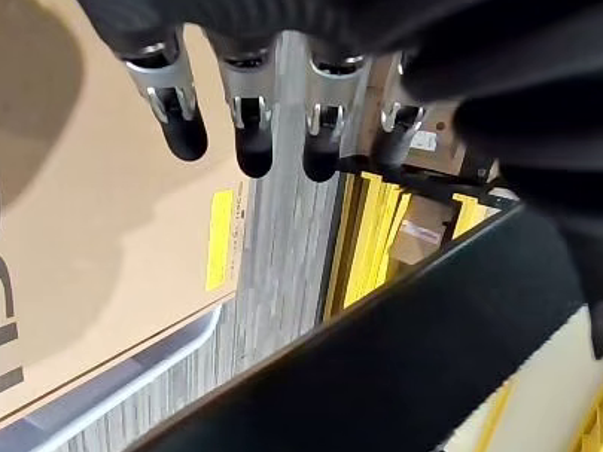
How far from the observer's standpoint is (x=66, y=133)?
29.4 cm

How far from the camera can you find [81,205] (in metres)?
0.314

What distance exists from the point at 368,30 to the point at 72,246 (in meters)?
0.299

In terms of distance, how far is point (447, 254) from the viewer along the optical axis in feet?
0.485

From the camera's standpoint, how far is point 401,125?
14.8cm

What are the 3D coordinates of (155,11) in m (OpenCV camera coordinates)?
(-0.025, -0.036, 0.084)

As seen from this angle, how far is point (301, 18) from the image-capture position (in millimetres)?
76

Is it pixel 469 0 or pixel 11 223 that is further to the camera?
pixel 11 223

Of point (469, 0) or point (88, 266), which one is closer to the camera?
point (469, 0)

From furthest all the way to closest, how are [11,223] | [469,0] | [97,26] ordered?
1. [11,223]
2. [97,26]
3. [469,0]

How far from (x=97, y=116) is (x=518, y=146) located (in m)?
0.296

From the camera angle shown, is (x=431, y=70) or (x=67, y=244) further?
(x=67, y=244)

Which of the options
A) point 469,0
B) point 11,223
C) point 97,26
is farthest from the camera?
point 11,223

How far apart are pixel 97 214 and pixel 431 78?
0.304 metres

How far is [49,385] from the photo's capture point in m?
0.328

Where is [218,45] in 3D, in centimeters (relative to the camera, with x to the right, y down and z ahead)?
(-1.8, -3.9, 10.9)

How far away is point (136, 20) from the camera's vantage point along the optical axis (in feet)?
0.289

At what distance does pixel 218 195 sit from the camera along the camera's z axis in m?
0.437

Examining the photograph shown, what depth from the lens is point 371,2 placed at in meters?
0.065

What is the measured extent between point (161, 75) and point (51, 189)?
21.1 centimetres

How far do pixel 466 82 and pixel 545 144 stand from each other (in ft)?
0.045

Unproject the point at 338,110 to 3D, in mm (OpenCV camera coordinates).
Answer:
(11, -34, 148)
